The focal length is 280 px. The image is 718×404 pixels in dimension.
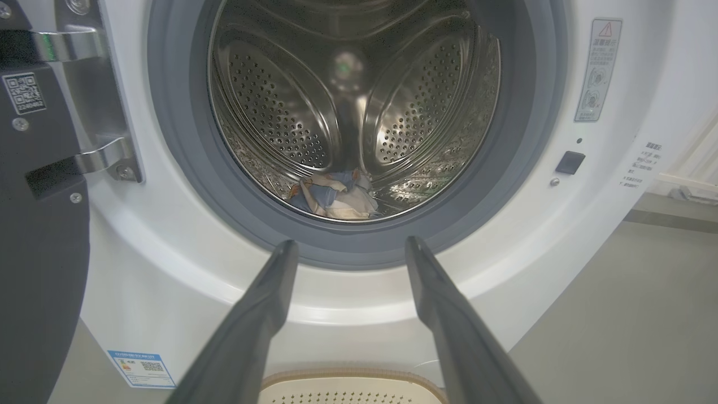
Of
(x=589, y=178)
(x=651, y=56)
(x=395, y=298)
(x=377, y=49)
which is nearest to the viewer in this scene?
(x=651, y=56)

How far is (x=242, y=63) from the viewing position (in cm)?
52.7

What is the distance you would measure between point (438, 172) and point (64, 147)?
0.542 metres

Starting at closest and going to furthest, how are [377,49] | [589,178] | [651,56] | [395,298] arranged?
[651,56]
[589,178]
[395,298]
[377,49]

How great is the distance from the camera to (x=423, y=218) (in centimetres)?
33.5

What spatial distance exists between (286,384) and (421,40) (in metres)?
0.620

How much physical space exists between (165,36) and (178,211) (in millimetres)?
154

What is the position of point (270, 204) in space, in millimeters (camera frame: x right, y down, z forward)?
(-104, 3, 326)

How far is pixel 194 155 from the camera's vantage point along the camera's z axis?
0.787ft

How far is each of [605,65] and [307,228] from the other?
0.319 metres

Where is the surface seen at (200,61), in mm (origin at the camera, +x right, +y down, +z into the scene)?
(-128, -113, 224)

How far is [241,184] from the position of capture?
11.94 inches

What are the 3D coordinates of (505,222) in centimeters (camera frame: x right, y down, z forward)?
(16.7, 2.4, 31.2)

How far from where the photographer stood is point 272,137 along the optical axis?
0.600 metres

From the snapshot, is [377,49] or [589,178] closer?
[589,178]

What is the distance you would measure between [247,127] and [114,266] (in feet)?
1.214

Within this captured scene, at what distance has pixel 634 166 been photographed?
0.839 ft

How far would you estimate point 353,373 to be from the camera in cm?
39.6

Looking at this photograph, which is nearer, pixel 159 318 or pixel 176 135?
pixel 176 135

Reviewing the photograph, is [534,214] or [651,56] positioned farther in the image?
[534,214]

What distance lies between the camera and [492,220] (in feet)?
1.020

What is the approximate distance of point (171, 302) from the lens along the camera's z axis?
13.06 inches

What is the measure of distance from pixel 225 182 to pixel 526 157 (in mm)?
291
